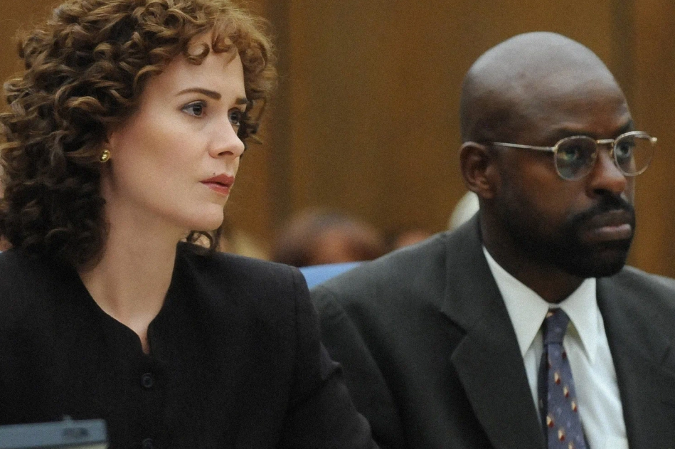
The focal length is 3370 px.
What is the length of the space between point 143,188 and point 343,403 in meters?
0.47

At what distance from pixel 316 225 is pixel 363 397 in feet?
16.6

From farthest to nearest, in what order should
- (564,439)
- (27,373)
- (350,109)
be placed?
(350,109)
(564,439)
(27,373)

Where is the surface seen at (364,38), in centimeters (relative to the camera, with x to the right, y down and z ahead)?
(10, -68, 1236)

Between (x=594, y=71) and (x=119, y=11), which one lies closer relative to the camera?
(x=119, y=11)

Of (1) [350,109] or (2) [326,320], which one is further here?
(1) [350,109]

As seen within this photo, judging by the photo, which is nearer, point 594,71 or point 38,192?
point 38,192

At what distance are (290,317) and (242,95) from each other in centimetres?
34

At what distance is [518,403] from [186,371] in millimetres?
774

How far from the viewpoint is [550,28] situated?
12344mm

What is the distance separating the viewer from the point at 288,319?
15.1ft

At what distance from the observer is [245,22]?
4489 millimetres

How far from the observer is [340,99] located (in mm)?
12411

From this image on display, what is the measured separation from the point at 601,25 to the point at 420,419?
297 inches

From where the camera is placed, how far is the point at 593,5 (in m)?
12.4

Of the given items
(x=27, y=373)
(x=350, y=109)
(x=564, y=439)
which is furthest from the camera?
(x=350, y=109)

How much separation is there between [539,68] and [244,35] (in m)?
0.92

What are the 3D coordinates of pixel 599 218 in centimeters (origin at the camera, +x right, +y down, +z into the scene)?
(39, -1, 504)

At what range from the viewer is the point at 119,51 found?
14.3 feet

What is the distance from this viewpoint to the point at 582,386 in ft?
16.9

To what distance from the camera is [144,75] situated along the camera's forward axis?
4.34 metres

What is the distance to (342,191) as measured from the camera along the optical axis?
489 inches

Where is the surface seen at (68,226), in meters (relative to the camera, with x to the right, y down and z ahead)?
(-0.35, 0.00, 4.36)
